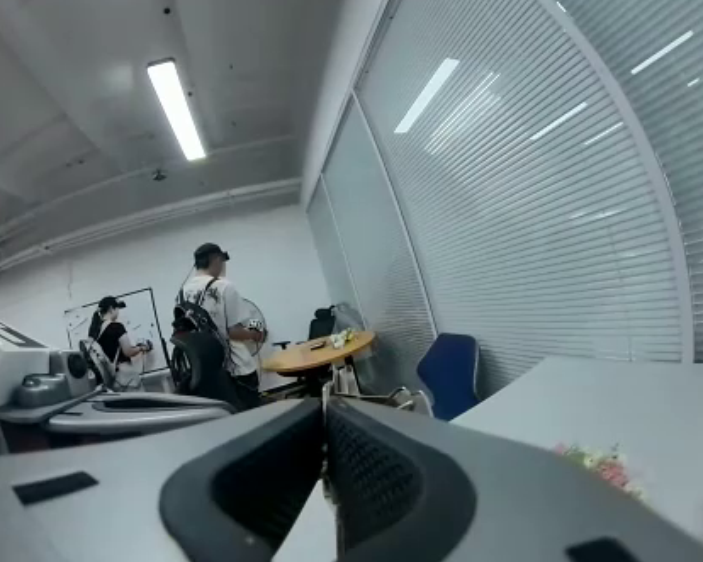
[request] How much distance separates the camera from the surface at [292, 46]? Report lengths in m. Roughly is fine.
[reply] 1.98 m.
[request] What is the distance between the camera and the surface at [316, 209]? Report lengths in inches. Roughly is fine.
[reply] 119 in.
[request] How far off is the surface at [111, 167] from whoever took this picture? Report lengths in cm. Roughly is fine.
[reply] 253 cm.
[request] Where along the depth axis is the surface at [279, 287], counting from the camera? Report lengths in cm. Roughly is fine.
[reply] 339 cm.
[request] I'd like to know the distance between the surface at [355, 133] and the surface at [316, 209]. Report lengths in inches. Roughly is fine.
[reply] 57 in.
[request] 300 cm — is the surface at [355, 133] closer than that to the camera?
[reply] Yep.
